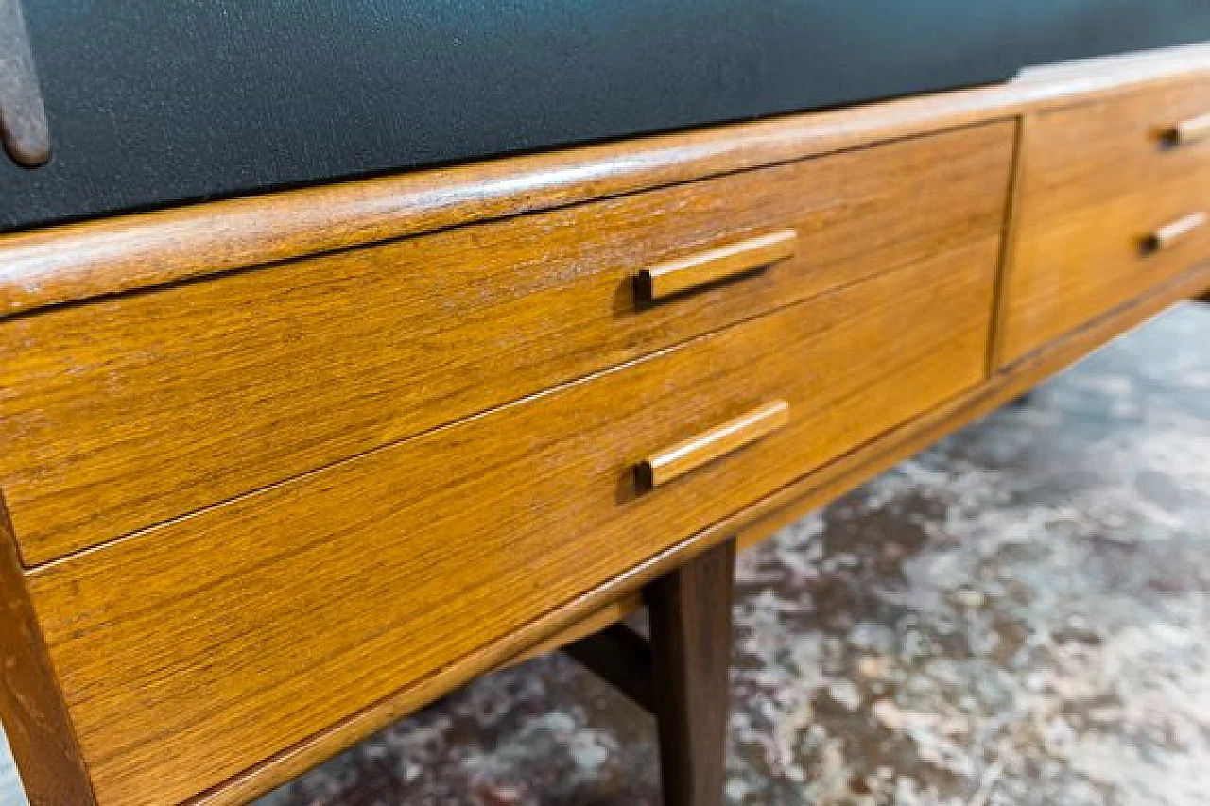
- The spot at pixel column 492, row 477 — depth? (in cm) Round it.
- Maybe 87 centimeters.
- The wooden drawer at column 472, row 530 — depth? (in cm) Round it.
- Maybe 87 centimeters.
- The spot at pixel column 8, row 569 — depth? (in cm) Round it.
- Maybe 70 centimeters.
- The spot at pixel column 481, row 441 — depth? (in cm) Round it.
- Maybe 86 centimeters.
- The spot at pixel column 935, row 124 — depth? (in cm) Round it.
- Maybe 110 centimeters.
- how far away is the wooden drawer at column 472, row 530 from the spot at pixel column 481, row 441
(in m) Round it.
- 0.06 meters
